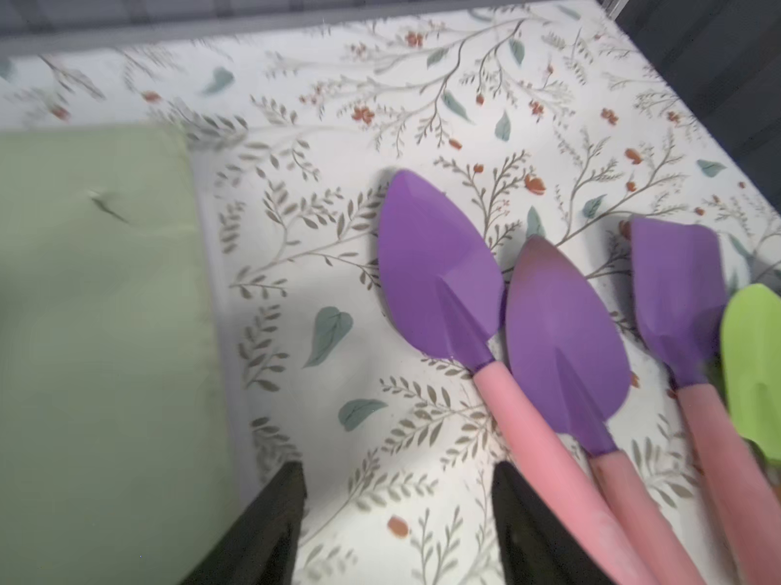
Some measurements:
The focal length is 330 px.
The arm's lateral step to align the jaws with the wooden handle seen at x=772, y=559 is 167 mm right.
The gap from the gripper tips to the pointed purple trowel seen at x=570, y=368 is around 124 mm.
Compared with the jaws, the shovel seen at x=681, y=295 is off to the right.
According to the wrist camera, the wooden handle seen at x=772, y=559 sits relative to the claw's center line at 77 mm down.
Depth-wise, along the approach, the shovel seen at x=681, y=295 lies in front of the fingers by 118 mm.
The camera is separated from the wooden handle seen at x=772, y=559 by 145 mm.
